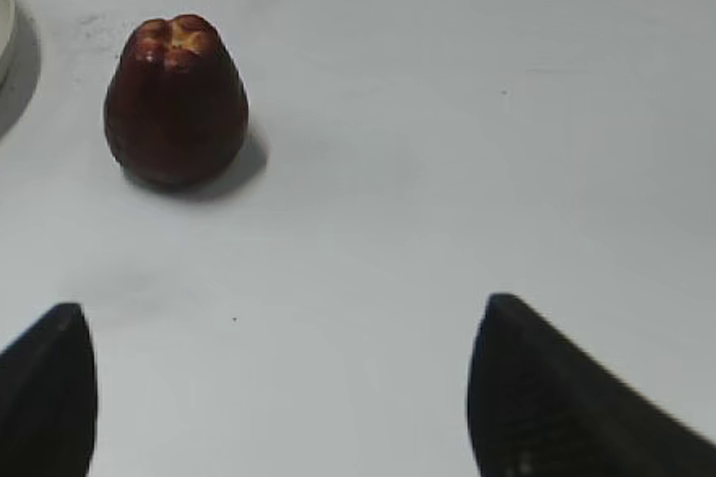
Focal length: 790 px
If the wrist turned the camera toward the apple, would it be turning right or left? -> left
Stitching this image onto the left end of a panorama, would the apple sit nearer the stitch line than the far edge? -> no
